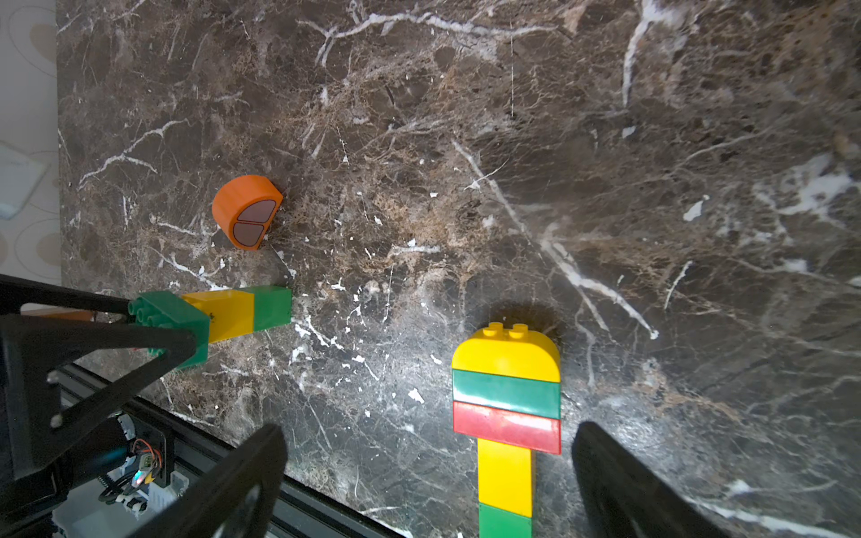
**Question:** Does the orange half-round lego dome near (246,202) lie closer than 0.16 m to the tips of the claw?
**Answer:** No.

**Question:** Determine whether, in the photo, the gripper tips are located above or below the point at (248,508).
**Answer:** Above.

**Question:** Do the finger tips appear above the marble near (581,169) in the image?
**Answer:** No.

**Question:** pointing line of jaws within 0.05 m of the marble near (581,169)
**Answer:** No.

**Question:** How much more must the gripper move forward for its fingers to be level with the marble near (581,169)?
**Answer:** ~0.130 m.

